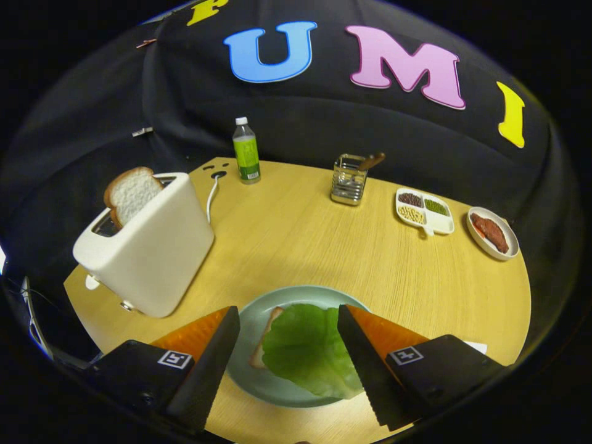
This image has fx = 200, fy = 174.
The white toaster at x=149, y=246 has a depth from the camera of 8.3 in.
Judging by eye, the surface at x=173, y=339 is 3.2 in from the camera.
When the surface at x=384, y=336 and the surface at x=425, y=160 are compared by camera distance, the farther is the surface at x=425, y=160.
In this image, the depth of the surface at x=203, y=328 is roughly 3.9 in.
From the lens, the surface at x=302, y=301 is about 10.4 in away.
From the viewpoint of this photo, the surface at x=296, y=193 is 21.1 in away.
The surface at x=353, y=226 lies at roughly 16.7 in from the camera.
